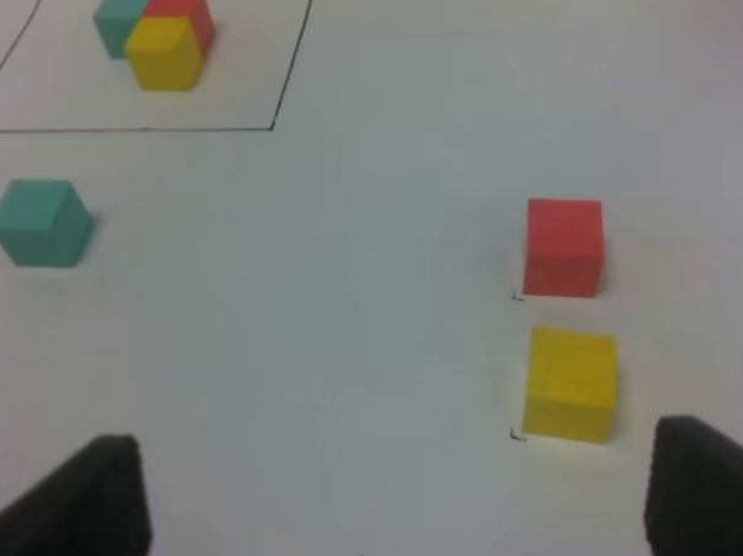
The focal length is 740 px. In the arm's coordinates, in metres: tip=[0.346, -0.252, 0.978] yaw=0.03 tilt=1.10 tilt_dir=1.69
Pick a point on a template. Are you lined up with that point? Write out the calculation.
Template: at (154, 31)
Spot straight below the gripper: below the picture
Gap right in the picture ≈ -0.164 m
Gap up in the picture ≈ 0.391 m
Picture right, in the arm's axes = (cos(yaw), sin(yaw)) = (cos(0.03), sin(0.03)) = (1.000, 0.030)
Picture up, in the arm's axes = (-sin(yaw), cos(yaw)) = (-0.030, 1.000)
Move = gap right × picture right + gap up × picture up = -0.164 × (1.000, 0.030) + 0.391 × (-0.030, 1.000) = (-0.176, 0.386) m
New position = tip + move = (0.346, -0.252) + (-0.176, 0.386) = (0.170, 0.134) m
Distance to move = √((-0.176)² + 0.386²) = 0.424 m
Lined up (within 0.02 m)? 0.424 ≥ 0.02, so no
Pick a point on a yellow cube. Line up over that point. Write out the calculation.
Yellow cube: at (570, 384)
Spot straight below the gripper: below the picture
Gap right in the picture ≈ 0.057 m
Gap up in the picture ≈ 0.118 m
Picture right, in the arm's axes = (cos(yaw), sin(yaw)) = (cos(0.03), sin(0.03)) = (1.000, 0.030)
Picture up, in the arm's axes = (-sin(yaw), cos(yaw)) = (-0.030, 1.000)
Move = gap right × picture right + gap up × picture up = 0.057 × (1.000, 0.030) + 0.118 × (-0.030, 1.000) = (0.053, 0.120) m
New position = tip + move = (0.346, -0.252) + (0.053, 0.120) = (0.399, -0.132) m
Distance to move = √(0.053² + 0.120²) = 0.131 m
Lined up already (within 0.02 m)? 0.131 ≥ 0.02, so no
